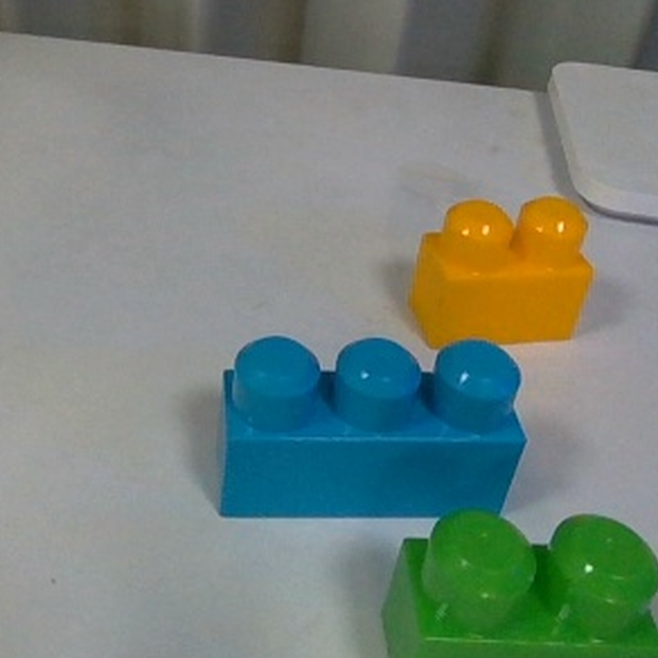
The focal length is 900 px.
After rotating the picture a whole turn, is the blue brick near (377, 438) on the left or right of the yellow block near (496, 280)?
Left.
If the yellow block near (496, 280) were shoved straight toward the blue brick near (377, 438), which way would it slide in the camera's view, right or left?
Left.
